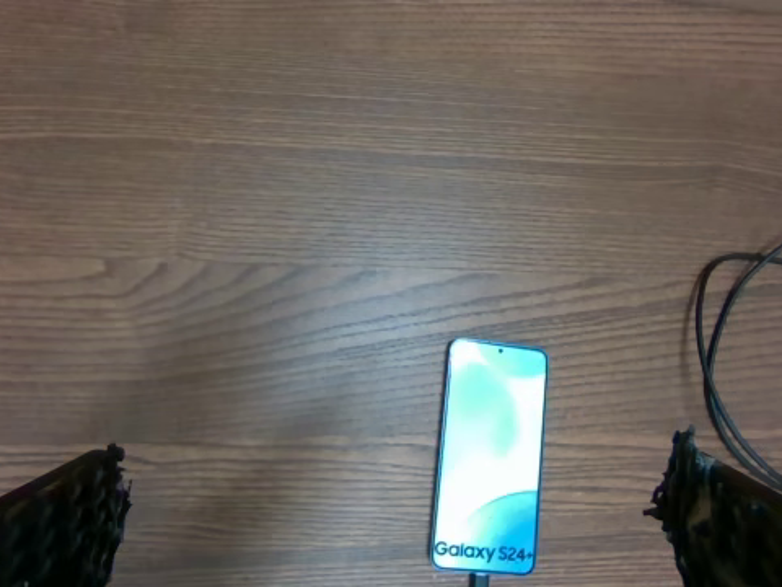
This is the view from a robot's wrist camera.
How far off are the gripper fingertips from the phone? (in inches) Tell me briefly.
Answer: 11.9 in.
